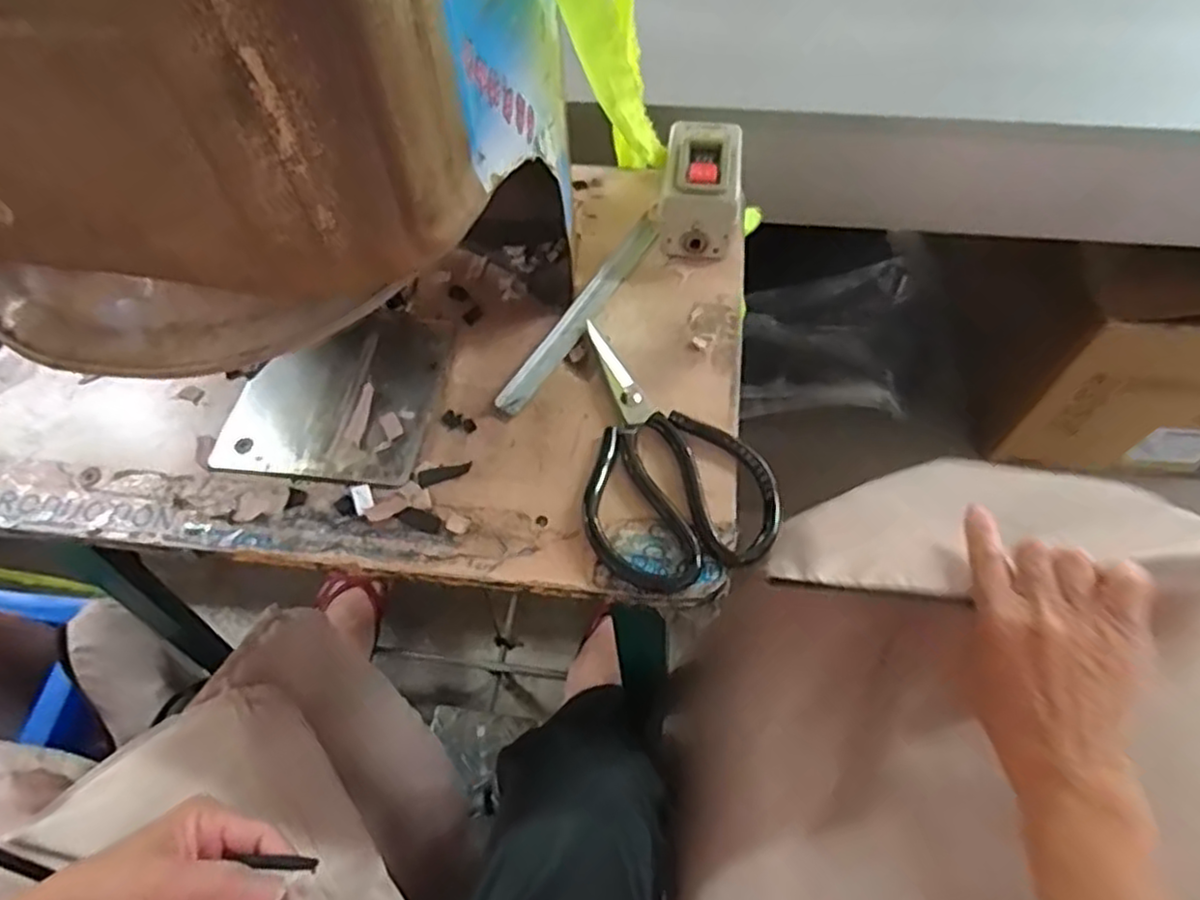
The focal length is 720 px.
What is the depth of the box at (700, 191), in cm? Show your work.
Edge pixels: (699, 121), (698, 261)
True size ≈ 9.7 cm
Size in the image = √((699 − 698)² + (261 − 121)²) = 140 px
Distance from the camera = focal length × true size ÷ size in the image = 720 × 9.7 ÷ 140 = 49.9 cm
